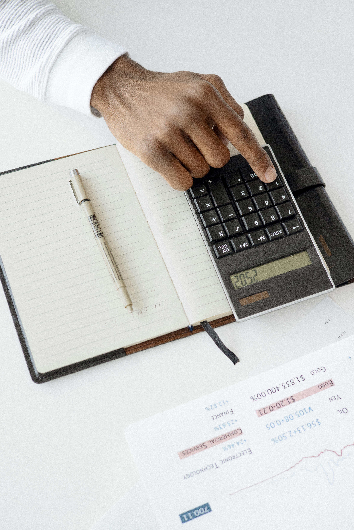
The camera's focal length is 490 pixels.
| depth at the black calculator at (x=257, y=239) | 17.6 inches |
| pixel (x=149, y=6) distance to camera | 23.2 inches |
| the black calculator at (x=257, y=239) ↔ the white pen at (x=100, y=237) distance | 5.7 inches |
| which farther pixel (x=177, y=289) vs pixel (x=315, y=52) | pixel (x=315, y=52) |
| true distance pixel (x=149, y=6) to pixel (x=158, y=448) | 19.7 inches |
